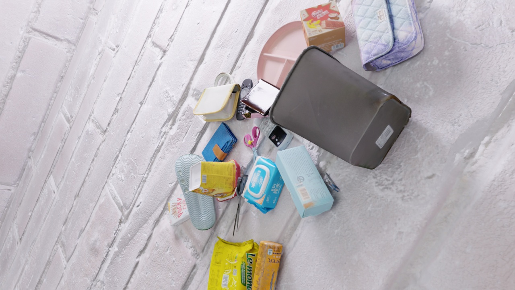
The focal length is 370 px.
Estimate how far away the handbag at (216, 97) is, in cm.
121.9
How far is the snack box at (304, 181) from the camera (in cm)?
88.8
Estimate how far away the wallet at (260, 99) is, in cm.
103.6
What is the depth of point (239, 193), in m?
1.03
